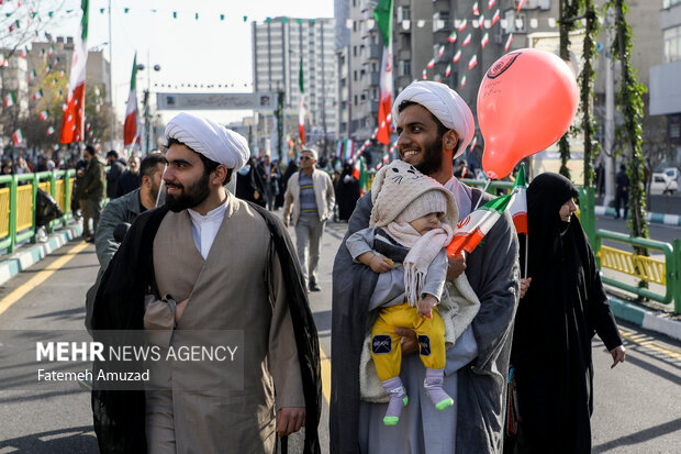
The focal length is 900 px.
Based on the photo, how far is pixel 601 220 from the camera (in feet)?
88.7

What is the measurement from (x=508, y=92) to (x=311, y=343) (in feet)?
4.92

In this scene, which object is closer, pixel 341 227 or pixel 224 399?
pixel 224 399

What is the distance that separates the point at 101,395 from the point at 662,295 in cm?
882

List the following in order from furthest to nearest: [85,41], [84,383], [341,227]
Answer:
[341,227] → [85,41] → [84,383]

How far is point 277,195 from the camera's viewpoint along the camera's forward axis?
94.3 ft

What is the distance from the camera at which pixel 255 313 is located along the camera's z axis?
126 inches

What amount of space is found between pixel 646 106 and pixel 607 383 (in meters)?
38.9

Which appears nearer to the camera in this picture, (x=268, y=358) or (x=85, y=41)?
(x=268, y=358)

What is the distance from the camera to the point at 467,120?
3.28m

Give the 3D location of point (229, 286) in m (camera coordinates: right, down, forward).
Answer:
(-0.39, 0.21, 3.14)

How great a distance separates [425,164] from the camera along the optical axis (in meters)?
3.22

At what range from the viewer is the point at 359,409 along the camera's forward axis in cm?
310

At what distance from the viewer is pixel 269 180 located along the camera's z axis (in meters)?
29.4

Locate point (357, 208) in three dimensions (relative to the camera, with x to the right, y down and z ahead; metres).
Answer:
(0.06, -0.07, 3.30)

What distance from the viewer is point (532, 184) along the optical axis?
4578mm

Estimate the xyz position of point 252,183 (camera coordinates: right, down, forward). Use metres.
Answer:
(-1.32, -0.66, 13.45)

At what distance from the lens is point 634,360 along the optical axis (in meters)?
7.79

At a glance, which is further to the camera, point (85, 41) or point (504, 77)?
point (85, 41)

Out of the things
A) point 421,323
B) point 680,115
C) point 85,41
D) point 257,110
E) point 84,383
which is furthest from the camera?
point 257,110

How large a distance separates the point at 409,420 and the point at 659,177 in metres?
44.5

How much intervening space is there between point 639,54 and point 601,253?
4120 centimetres

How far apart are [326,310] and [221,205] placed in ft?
22.3
